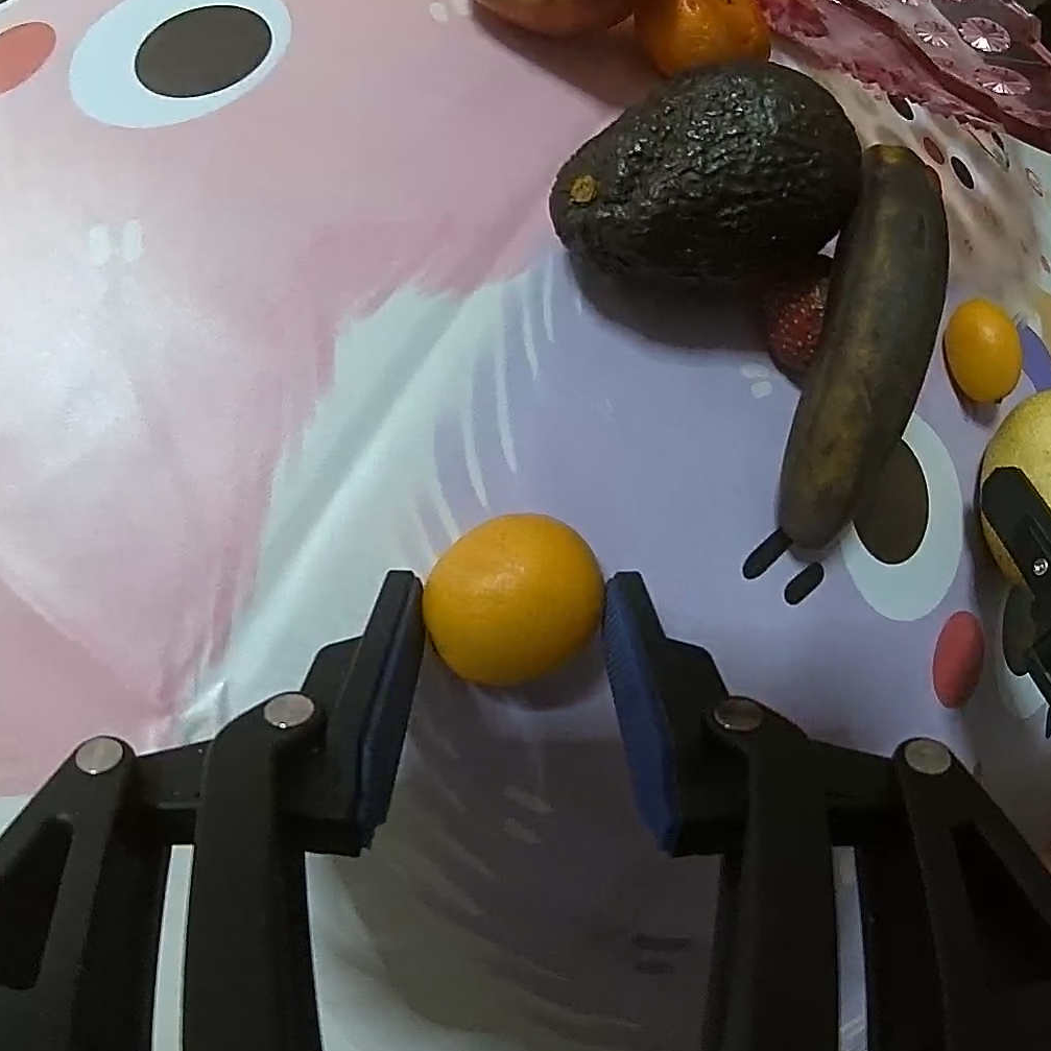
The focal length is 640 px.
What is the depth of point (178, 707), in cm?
11.2
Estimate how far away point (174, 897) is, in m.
0.10
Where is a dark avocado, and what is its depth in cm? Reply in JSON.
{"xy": [730, 172], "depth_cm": 12.1}
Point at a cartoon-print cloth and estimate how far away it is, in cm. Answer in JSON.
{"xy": [127, 289], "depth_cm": 12.8}
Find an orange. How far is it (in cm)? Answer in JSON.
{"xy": [516, 591], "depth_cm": 10.6}
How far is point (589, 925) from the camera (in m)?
0.12
